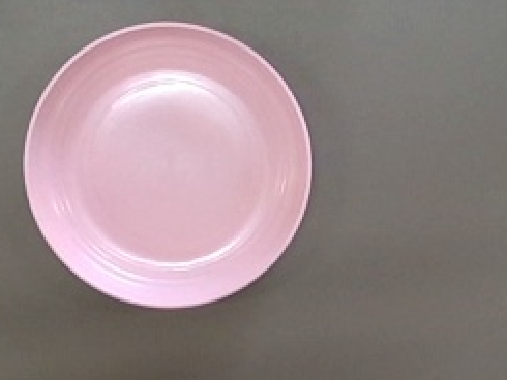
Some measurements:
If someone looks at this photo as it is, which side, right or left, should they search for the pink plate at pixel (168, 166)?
left
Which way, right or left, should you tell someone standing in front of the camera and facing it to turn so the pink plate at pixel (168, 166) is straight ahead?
right
